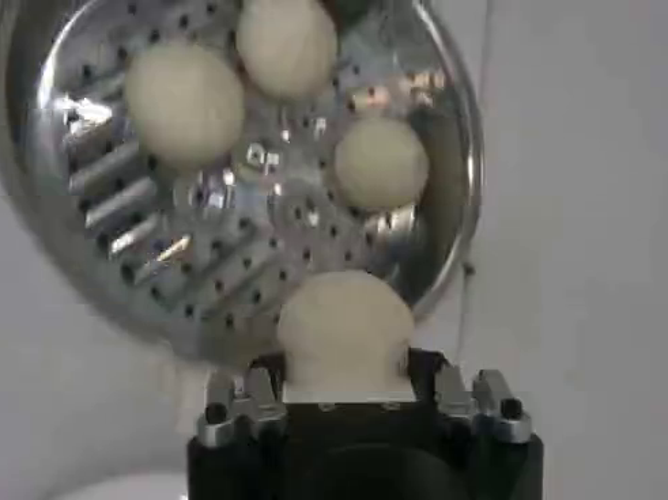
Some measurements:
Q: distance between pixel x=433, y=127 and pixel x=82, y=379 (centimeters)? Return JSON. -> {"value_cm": 36.6}
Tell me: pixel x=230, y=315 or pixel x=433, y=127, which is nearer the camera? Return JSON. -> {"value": "pixel x=230, y=315"}
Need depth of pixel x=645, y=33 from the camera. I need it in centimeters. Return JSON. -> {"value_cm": 79.2}
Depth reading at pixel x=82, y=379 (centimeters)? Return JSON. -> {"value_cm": 37.9}
